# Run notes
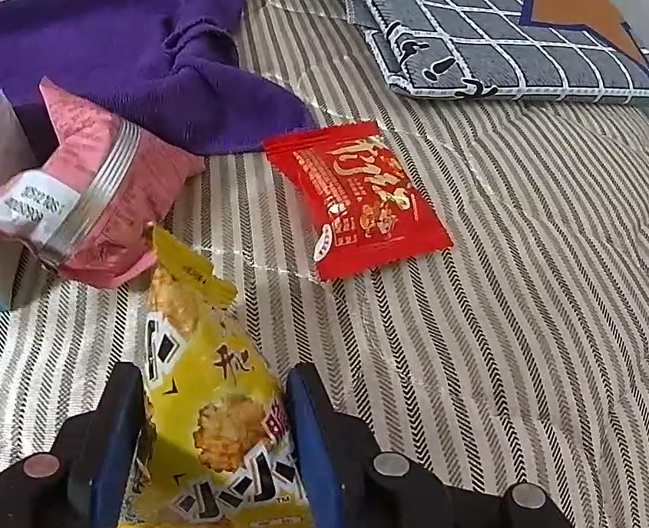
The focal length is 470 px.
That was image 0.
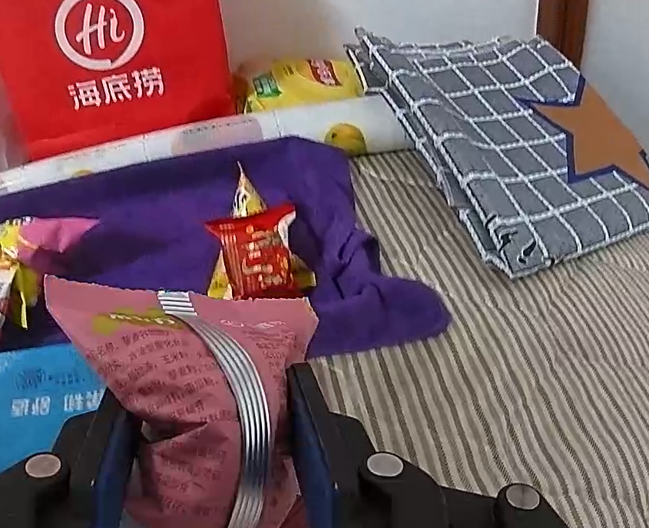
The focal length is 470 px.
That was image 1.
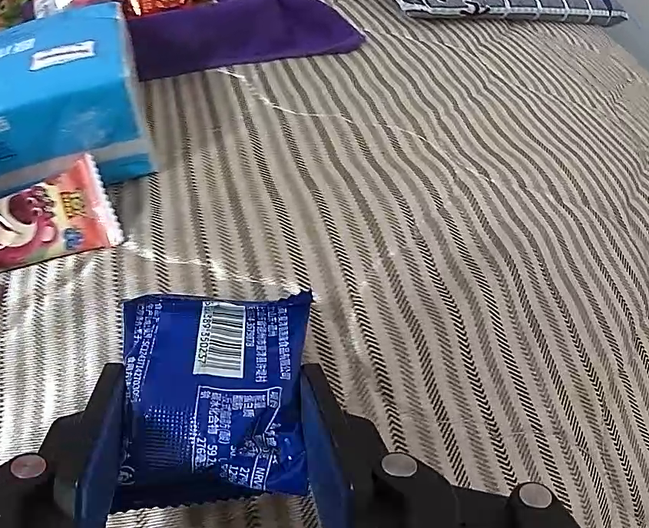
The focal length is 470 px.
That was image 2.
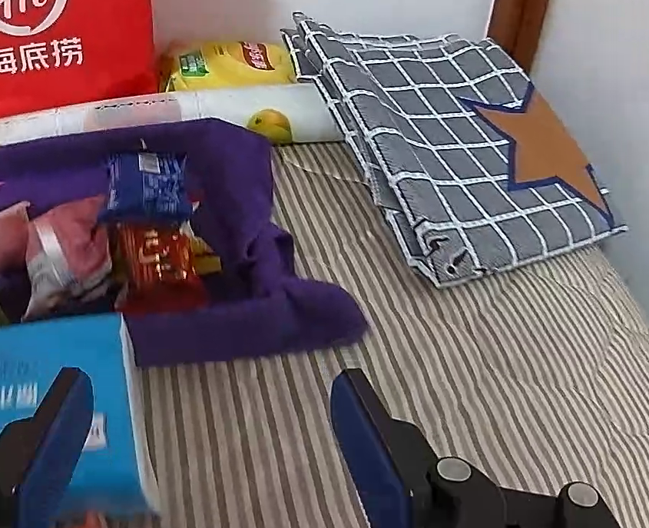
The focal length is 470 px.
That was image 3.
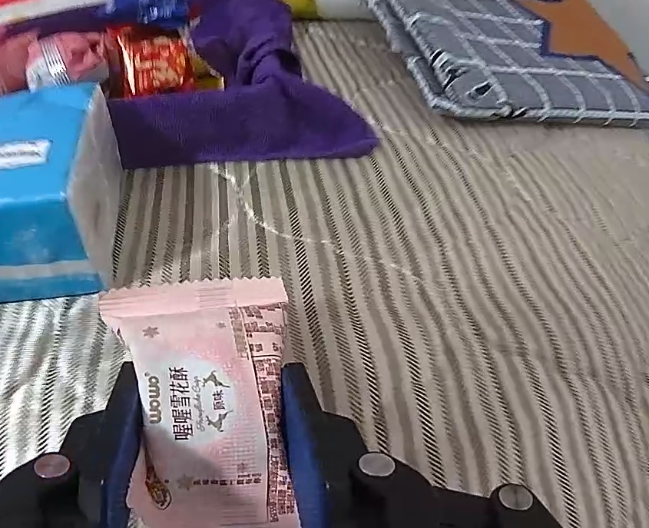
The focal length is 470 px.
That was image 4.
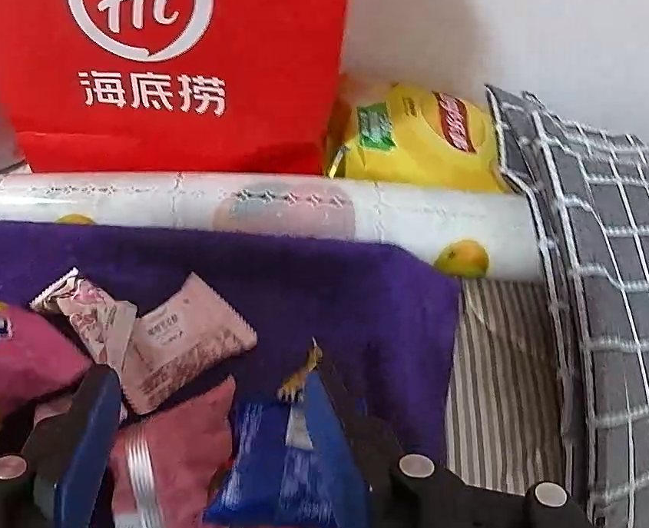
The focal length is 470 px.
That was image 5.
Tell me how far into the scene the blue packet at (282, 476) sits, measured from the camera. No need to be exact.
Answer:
roughly 16 centimetres
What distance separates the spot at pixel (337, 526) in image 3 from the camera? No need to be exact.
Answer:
roughly 20 centimetres
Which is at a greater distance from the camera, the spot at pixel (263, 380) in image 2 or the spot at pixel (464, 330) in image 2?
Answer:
the spot at pixel (464, 330) in image 2
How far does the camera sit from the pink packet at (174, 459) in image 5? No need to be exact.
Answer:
roughly 17 centimetres
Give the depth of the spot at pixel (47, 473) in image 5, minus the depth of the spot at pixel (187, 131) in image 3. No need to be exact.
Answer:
-30 centimetres
